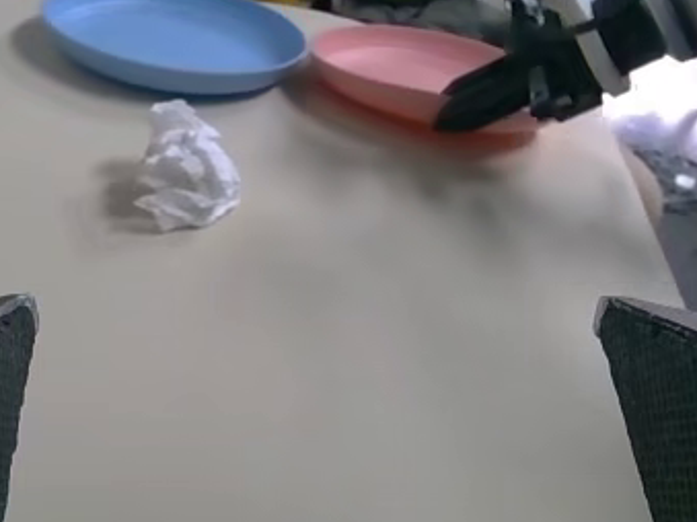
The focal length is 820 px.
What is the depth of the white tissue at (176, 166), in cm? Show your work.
True span ≈ 4.8 cm
Edges: (143, 164), (237, 171)
Span in pixels = √((237 - 143)² + (171 - 164)²) = 94 px
Distance = focal length · true span / span in pixels = 820 · 4.8 / 94 = 41.9 cm
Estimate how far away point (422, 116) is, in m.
0.52
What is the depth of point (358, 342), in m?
0.34
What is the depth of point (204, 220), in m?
0.40
